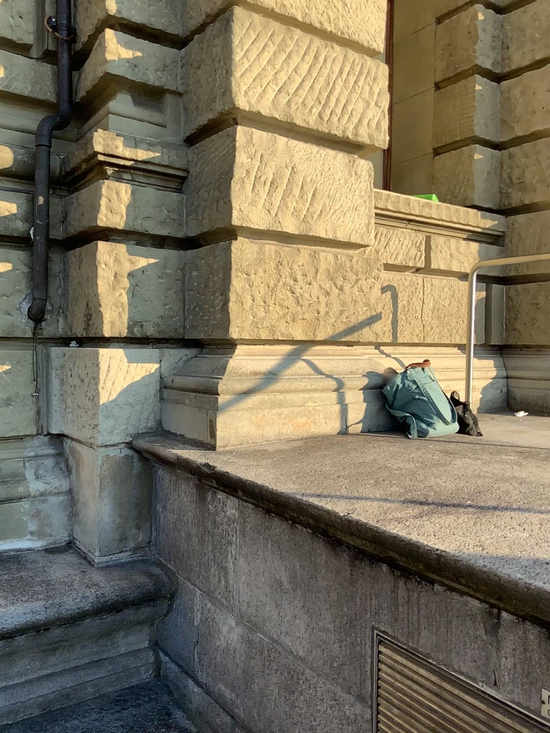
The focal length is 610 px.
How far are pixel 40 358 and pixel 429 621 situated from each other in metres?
2.31

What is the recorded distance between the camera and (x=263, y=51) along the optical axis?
2760 millimetres

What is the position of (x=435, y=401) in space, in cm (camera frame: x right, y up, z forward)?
(81, -21, 303)

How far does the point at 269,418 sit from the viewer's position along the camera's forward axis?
2.67 metres

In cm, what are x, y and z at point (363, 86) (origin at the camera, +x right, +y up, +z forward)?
(46, 139, 310)

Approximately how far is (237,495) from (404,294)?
7.16ft

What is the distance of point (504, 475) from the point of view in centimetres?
201

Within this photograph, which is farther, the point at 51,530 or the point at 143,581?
the point at 51,530

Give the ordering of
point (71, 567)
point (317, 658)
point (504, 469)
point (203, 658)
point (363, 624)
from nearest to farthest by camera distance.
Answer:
point (363, 624), point (317, 658), point (504, 469), point (203, 658), point (71, 567)

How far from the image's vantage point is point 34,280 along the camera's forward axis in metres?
3.11

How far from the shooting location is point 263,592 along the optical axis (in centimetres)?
222

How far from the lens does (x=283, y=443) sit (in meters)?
2.61

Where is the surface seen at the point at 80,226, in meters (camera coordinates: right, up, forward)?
(-1.02, 0.70, 3.20)

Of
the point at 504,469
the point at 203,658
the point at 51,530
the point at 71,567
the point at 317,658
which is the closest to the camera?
the point at 317,658

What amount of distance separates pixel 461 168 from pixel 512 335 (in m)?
1.31

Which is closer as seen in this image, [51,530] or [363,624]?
[363,624]

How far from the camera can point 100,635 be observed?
9.11ft

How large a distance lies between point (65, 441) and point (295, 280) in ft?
4.75

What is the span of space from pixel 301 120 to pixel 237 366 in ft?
4.00

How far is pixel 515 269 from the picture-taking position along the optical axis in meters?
4.45

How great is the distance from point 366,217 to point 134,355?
1.37m

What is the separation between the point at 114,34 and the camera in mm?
3002

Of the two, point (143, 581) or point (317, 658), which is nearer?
point (317, 658)
